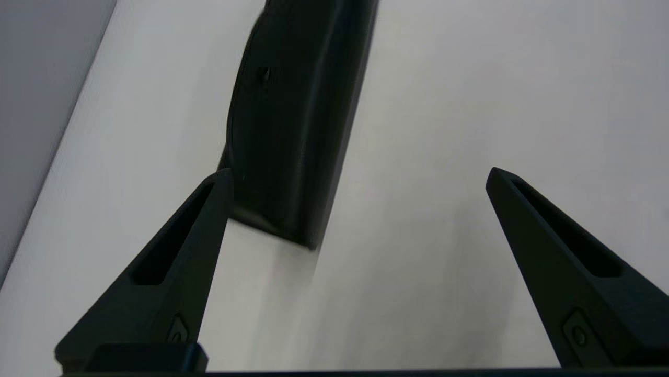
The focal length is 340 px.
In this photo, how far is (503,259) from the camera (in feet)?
0.646

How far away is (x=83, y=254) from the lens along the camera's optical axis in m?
0.219

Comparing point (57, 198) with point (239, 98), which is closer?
point (239, 98)

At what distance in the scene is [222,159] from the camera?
0.207 meters

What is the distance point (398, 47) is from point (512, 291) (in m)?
0.169

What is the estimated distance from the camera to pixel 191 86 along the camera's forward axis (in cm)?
23.3

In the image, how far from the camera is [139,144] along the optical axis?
9.01 inches

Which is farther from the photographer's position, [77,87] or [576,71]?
[77,87]

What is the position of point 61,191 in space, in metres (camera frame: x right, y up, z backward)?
(-0.190, 0.001, -0.228)

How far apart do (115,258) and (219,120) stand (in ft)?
0.368

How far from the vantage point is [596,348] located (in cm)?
7.1

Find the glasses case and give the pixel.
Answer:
(298,120)

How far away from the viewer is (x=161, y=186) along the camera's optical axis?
0.222 meters

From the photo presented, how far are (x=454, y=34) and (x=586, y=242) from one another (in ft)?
0.598

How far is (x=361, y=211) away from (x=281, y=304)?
7.4 cm

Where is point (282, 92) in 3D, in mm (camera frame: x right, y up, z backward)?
(-31, 55, -185)

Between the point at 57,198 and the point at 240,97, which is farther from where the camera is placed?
the point at 57,198

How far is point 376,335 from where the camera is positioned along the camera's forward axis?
0.642ft
